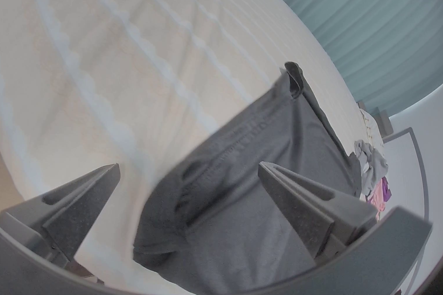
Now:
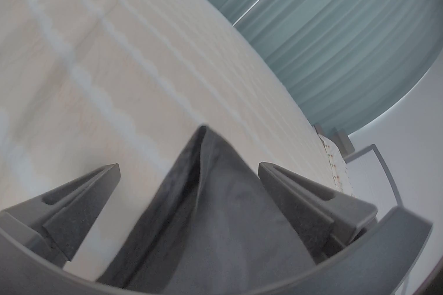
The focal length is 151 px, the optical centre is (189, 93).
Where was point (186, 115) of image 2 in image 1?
[266, 34]
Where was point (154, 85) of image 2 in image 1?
[251, 19]
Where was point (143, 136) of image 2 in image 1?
[254, 33]
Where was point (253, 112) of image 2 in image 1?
[298, 50]
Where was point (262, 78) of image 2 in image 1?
[307, 40]
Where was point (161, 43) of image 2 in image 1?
[247, 4]
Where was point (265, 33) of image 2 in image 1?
[312, 7]
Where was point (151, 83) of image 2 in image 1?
[250, 18]
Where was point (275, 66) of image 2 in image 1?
[322, 39]
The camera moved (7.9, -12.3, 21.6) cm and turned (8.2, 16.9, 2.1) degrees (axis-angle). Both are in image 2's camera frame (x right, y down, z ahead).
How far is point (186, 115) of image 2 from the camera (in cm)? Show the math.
Match in image 1: (266, 34)
Lens distortion: too large to triangulate
Estimated depth ≈ 17.4 cm
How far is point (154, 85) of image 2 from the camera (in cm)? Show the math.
Match in image 1: (251, 19)
Lens distortion: too large to triangulate
Estimated depth ≈ 16.8 cm
